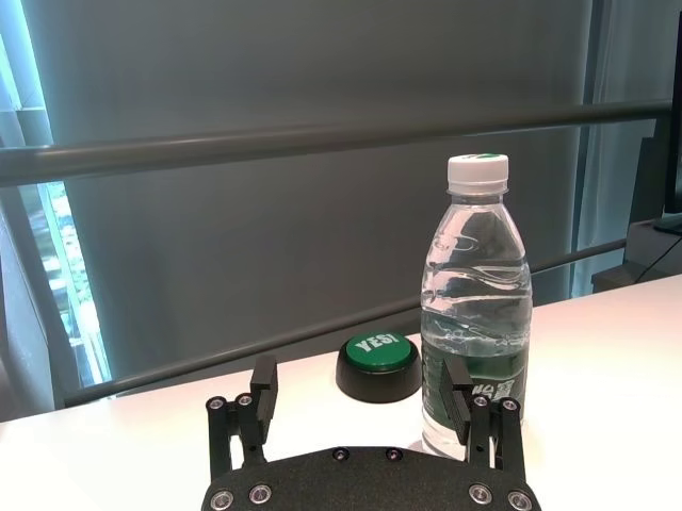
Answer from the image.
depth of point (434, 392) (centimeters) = 25.1
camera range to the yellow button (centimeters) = No yellow button in view.
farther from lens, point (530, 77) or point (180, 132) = point (530, 77)
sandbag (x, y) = Not in the image.
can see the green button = Yes.
